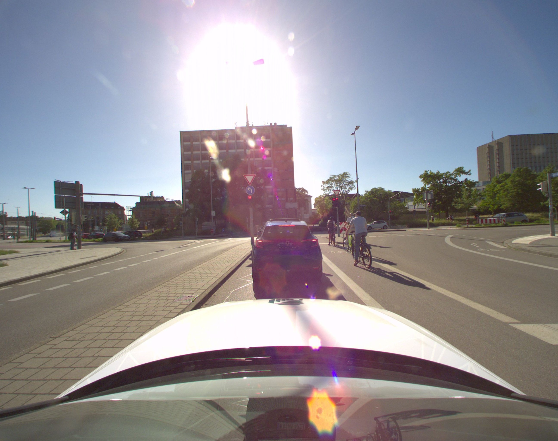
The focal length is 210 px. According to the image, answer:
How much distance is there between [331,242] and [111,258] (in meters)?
12.3

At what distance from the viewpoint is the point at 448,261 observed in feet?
23.7

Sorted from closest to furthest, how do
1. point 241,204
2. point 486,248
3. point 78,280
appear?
1. point 78,280
2. point 486,248
3. point 241,204

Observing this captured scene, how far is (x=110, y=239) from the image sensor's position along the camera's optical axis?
103 feet

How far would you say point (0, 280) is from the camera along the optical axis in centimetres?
665

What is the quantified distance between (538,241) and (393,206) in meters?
31.9

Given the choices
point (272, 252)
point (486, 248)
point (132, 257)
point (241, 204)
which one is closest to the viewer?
point (272, 252)

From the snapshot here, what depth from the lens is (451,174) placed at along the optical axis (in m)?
46.3

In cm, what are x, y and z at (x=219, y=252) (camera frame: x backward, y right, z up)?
(-1055, -318, -168)

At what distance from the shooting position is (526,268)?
6.08 meters

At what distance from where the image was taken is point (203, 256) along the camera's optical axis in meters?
9.55

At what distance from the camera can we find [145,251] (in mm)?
13775

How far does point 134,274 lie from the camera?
673cm

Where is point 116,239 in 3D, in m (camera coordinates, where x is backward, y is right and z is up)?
(-31.22, -24.89, -2.94)

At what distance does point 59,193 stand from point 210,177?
1336 inches

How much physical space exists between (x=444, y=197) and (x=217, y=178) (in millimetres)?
50595

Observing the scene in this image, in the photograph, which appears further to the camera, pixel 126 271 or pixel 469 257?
pixel 469 257

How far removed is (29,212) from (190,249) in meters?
78.3

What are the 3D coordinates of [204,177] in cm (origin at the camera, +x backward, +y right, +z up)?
(-5086, -1914, 991)

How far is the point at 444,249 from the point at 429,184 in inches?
1845

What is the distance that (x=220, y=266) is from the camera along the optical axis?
6.68 m

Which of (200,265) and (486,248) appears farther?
(486,248)

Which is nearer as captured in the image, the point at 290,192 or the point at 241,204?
the point at 241,204
